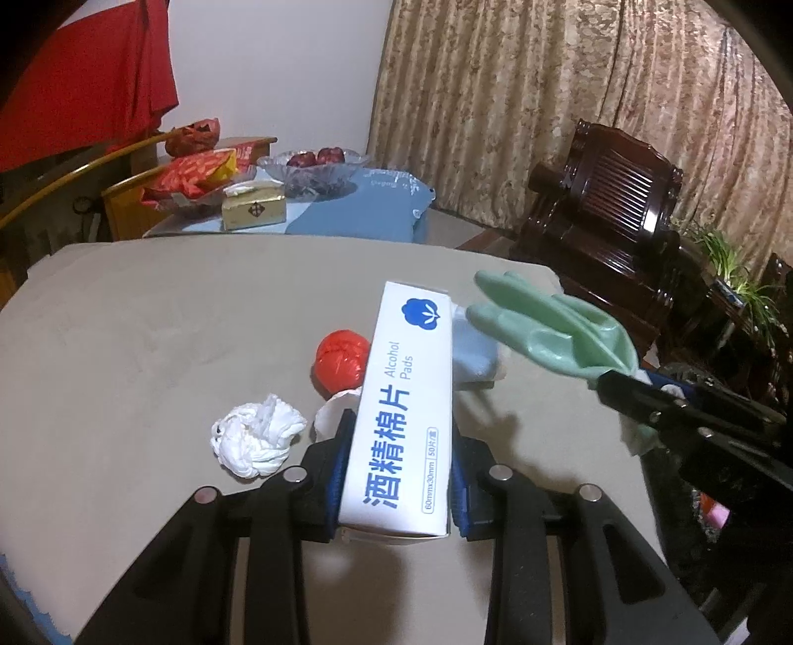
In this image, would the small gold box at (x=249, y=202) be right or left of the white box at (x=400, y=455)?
left

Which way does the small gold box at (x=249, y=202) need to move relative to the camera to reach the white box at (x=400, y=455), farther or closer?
closer

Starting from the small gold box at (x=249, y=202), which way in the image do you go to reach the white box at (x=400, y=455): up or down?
down

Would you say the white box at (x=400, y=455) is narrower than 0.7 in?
no

